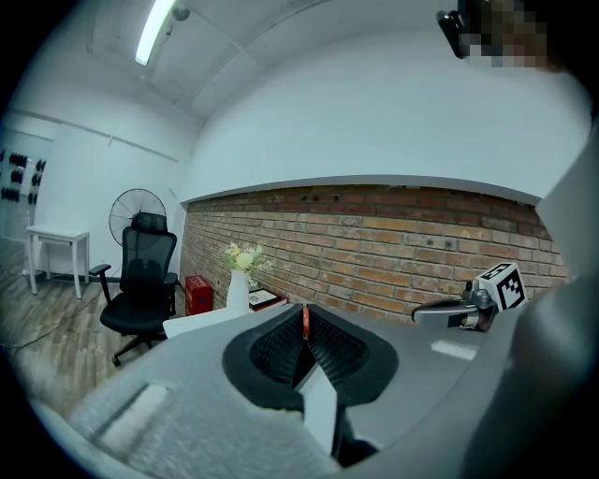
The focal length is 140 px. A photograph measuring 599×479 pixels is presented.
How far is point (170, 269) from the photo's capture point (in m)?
1.947

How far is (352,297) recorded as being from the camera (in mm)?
615

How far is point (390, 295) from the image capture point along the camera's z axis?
20.84 inches

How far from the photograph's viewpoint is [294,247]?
815 mm

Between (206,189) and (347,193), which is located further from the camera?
(206,189)

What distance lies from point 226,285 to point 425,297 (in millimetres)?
1395

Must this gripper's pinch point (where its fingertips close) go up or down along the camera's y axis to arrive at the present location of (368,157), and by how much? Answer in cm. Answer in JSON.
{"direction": "up", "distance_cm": 38.3}

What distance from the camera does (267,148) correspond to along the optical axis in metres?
0.845

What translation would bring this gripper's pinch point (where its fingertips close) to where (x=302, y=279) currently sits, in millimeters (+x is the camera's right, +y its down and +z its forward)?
(3, 182, 652)

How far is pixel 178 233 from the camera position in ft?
6.629

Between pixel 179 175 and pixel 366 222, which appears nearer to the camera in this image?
pixel 366 222

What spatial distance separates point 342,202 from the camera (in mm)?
697

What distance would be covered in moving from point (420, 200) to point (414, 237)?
16.7 cm

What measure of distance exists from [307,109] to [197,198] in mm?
1564

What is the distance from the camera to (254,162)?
0.896 metres

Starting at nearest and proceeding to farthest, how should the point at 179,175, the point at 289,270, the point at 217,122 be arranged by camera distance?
the point at 289,270 < the point at 217,122 < the point at 179,175

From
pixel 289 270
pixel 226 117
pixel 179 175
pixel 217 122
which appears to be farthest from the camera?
pixel 179 175

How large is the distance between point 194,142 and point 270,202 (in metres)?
2.554

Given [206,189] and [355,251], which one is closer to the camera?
[355,251]

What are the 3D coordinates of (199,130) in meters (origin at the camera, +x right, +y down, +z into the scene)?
(-1.938, -2.048, 1.983)

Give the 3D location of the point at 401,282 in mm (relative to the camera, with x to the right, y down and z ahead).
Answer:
(432, 194, 514)

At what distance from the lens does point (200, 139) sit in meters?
1.931

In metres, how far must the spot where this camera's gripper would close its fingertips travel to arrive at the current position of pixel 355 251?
0.583

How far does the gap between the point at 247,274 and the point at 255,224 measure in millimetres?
576

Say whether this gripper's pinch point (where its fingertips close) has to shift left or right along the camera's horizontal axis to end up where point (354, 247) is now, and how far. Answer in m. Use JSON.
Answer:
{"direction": "right", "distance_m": 0.245}

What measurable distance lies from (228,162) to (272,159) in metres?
0.603

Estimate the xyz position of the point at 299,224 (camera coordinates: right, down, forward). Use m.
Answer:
(-0.004, -0.074, 0.815)
